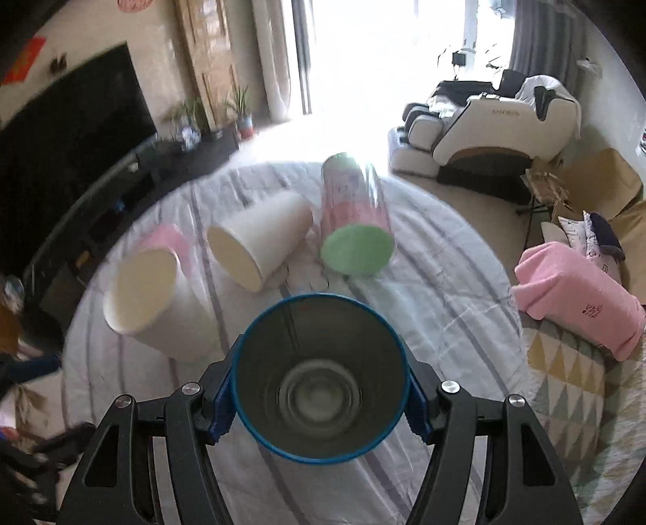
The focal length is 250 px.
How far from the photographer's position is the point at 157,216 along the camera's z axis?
1.043ft

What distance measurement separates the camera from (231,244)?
0.190 meters

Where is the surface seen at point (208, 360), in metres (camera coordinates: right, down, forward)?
(-0.097, 0.073, 0.195)

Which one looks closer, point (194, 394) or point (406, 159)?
point (194, 394)

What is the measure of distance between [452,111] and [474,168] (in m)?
0.411

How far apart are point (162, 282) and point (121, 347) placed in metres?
0.141

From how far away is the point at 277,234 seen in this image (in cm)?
20.8

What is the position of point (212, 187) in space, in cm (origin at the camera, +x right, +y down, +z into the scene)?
(-16.3, -13.6, 34.0)

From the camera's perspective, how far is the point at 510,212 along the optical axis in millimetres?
1324

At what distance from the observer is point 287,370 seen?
0.112m

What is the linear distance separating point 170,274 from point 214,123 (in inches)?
88.91

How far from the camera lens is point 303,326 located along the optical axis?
10.7cm

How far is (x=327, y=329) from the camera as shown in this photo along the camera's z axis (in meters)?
0.108

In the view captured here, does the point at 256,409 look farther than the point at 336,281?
No

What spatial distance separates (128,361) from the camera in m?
0.192

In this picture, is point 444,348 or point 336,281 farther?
point 336,281

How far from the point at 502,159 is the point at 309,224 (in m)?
1.629
